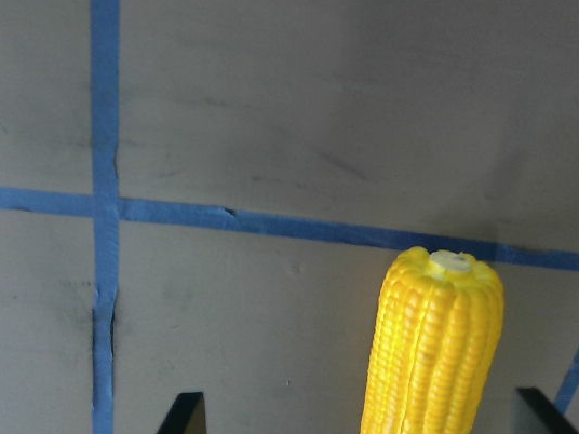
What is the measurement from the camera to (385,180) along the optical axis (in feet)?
0.700

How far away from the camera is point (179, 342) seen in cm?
24.3

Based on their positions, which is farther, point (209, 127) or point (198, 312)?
point (198, 312)

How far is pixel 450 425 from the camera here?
0.678 feet

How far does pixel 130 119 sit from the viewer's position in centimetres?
20.1

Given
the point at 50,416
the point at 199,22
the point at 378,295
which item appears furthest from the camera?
the point at 50,416

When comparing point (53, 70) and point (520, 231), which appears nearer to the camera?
point (53, 70)

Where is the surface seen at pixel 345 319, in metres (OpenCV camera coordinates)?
(0.027, 0.050, 0.241)

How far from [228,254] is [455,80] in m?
0.121

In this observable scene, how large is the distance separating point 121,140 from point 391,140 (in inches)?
4.31

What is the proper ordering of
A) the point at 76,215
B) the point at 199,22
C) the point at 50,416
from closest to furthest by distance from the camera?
the point at 199,22, the point at 76,215, the point at 50,416

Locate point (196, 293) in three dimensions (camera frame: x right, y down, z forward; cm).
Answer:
(-4.3, 3.5, 23.2)

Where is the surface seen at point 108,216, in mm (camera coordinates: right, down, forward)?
(-77, 0, 217)

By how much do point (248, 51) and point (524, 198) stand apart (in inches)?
5.30

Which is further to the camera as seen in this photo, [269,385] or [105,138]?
[269,385]

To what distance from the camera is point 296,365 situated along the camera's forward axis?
0.823 feet

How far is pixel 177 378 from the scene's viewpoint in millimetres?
251

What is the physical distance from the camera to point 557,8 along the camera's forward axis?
18.8 centimetres

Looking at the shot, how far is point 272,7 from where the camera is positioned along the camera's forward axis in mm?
186

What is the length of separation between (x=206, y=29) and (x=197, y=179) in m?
0.059

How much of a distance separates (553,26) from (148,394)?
248mm

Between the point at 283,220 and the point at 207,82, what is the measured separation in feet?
0.215

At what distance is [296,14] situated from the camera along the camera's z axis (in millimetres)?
187
